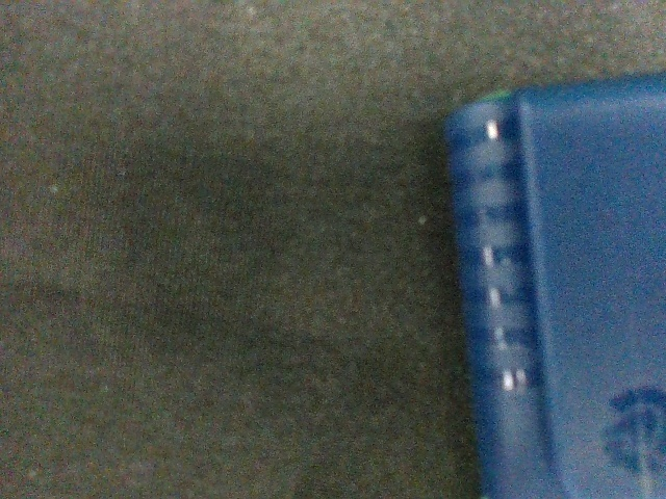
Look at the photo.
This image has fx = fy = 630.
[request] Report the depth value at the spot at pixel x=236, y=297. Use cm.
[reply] Roughly 7.0 cm
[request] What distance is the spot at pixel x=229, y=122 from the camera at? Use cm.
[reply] Roughly 7.0 cm
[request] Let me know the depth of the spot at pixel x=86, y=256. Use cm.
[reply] Roughly 7.1 cm
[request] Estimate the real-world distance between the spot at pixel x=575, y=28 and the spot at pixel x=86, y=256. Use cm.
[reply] Roughly 5.9 cm
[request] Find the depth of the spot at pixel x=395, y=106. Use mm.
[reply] Roughly 70 mm
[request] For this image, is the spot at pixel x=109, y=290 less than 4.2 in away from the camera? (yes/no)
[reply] Yes
